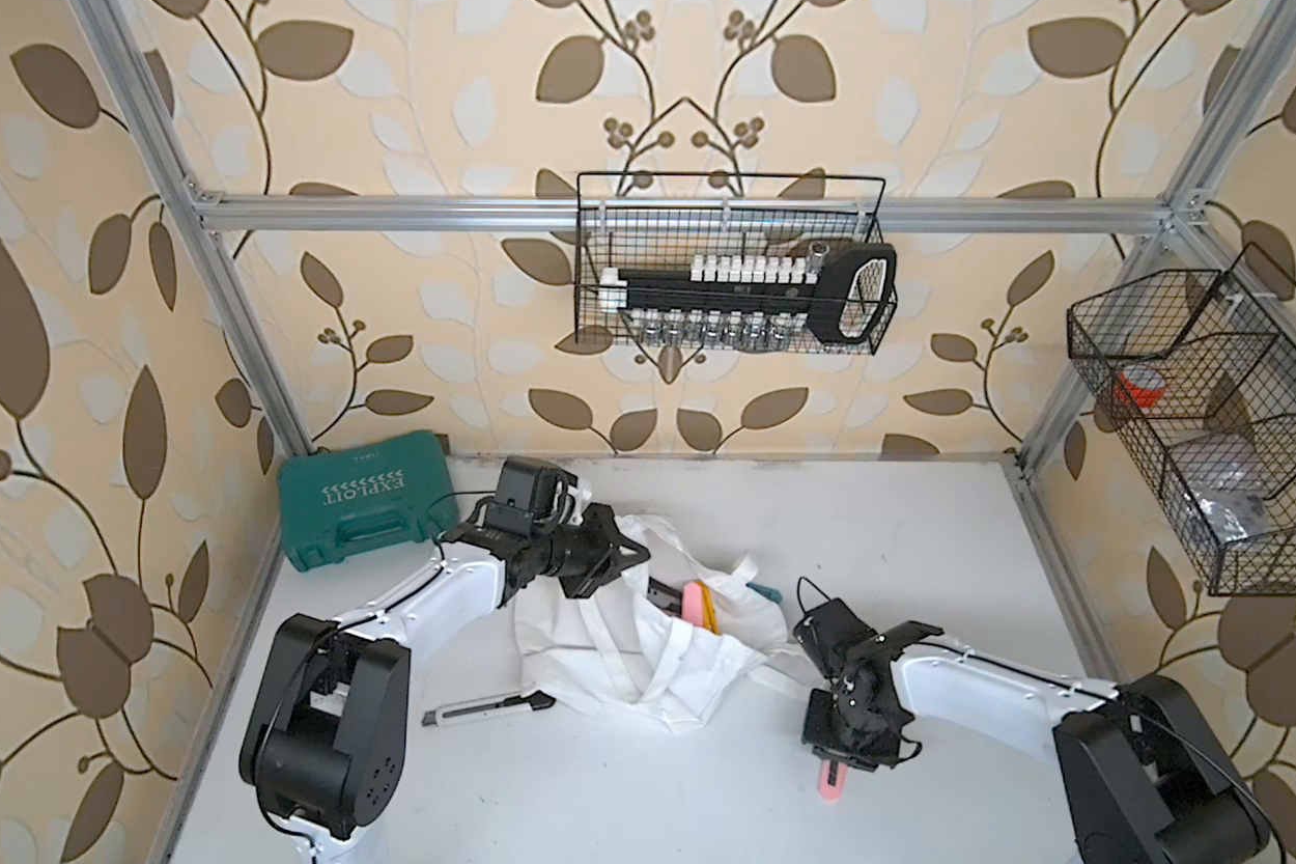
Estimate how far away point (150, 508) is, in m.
0.887
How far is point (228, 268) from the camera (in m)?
1.001
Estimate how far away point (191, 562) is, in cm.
97.2
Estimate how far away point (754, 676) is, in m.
0.973
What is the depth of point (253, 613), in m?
1.103
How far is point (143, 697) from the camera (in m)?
0.877
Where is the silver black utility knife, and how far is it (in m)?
(499, 702), 0.955 m
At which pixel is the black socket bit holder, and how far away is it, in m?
(707, 303), 0.870 m
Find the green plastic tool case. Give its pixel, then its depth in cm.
(395, 491), 112.2 cm
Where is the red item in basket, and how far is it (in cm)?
(1140, 384), 88.7 cm
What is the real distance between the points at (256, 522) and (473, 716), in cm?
44.3
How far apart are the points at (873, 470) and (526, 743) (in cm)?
70.0
